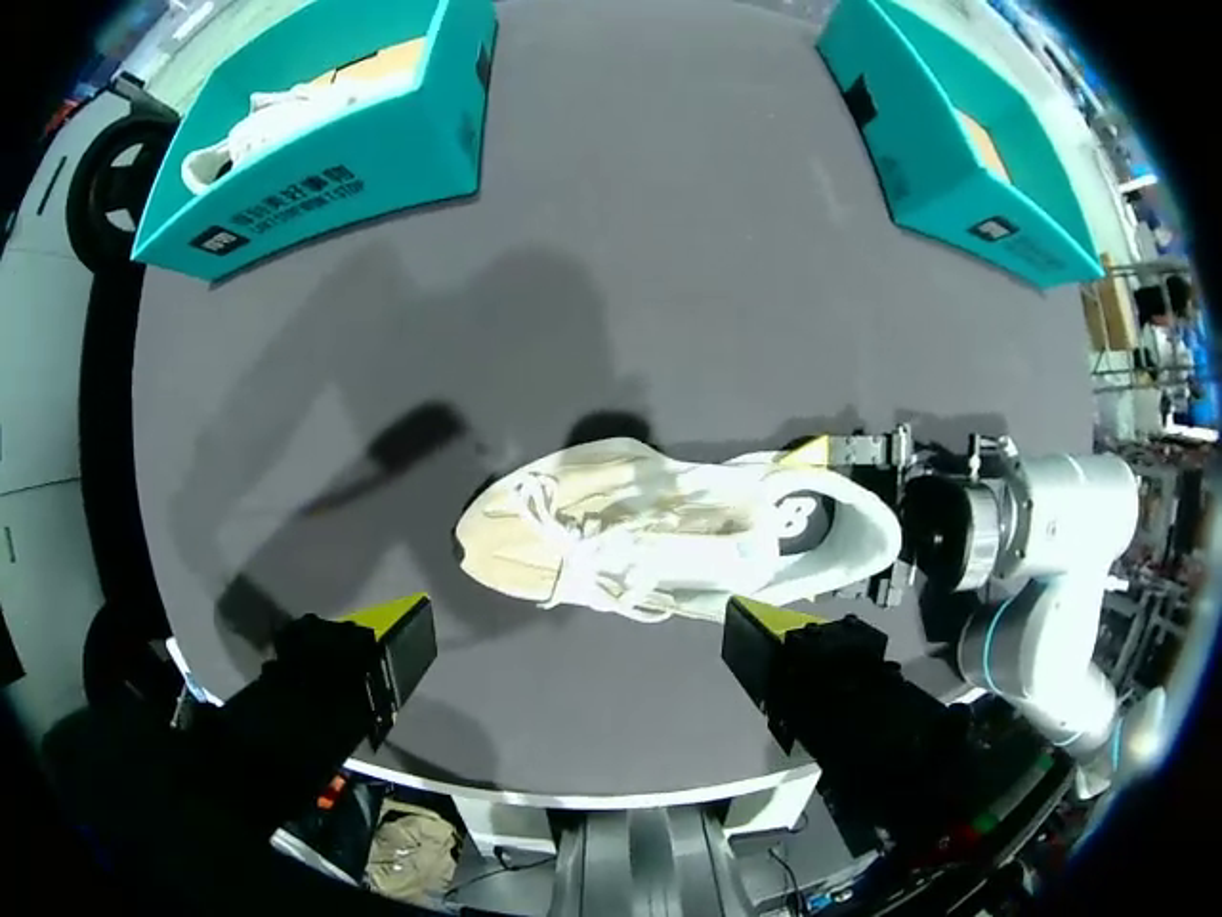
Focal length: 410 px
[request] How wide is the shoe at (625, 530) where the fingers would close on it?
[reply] ~3.7in
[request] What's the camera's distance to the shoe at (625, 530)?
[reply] ~8.5in
